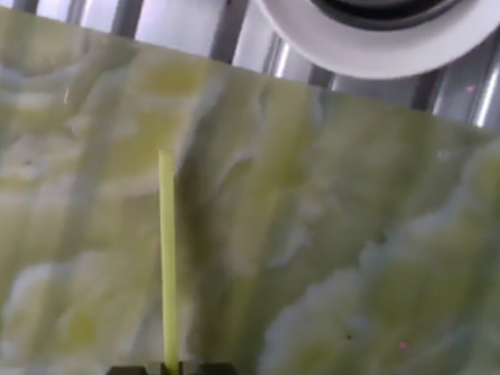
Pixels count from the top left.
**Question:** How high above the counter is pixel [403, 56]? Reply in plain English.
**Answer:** Its height is 0.017 metres.

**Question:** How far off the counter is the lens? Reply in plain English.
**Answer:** The camera is at 0.272 metres.

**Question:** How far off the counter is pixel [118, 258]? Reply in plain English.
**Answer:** Its height is 0.000 metres.

